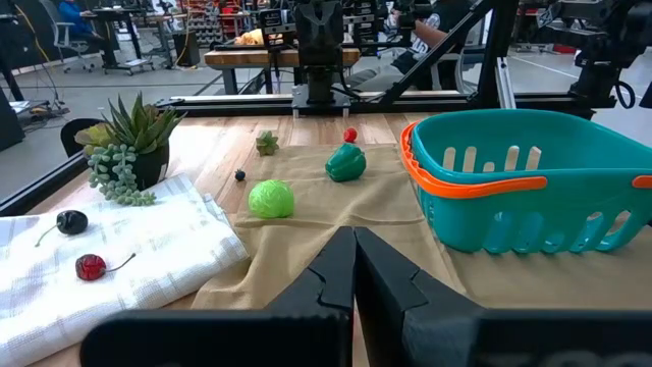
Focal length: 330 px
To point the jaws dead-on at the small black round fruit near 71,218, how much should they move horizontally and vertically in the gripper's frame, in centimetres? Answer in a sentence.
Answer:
Go 26.5 cm left and 8.5 cm down.
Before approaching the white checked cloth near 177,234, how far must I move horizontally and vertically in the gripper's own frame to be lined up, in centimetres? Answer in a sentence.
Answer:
It's 15.9 cm left and 10.0 cm down in the gripper's frame.
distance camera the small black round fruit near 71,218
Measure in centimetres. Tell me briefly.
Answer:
32.3 cm, roughly.
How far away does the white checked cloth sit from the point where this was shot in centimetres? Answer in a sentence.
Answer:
The white checked cloth sits about 32.3 cm away.
